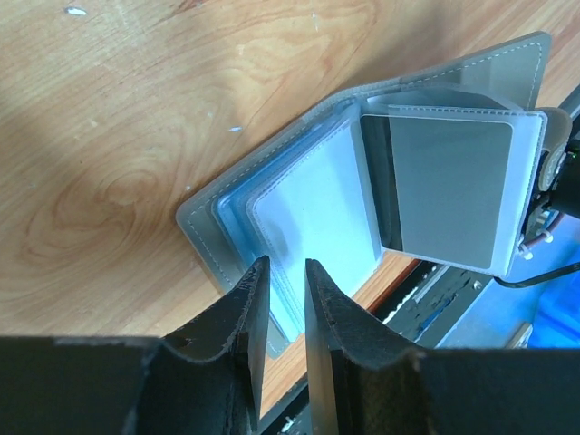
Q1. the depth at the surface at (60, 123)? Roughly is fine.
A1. 10 centimeters

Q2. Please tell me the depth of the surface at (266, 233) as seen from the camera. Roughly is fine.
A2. 14 centimeters

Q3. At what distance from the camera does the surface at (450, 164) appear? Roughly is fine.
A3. 15 centimeters

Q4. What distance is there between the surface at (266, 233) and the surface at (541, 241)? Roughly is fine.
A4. 43 centimeters

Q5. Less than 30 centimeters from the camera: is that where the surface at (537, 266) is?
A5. no

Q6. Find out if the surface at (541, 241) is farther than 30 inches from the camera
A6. no

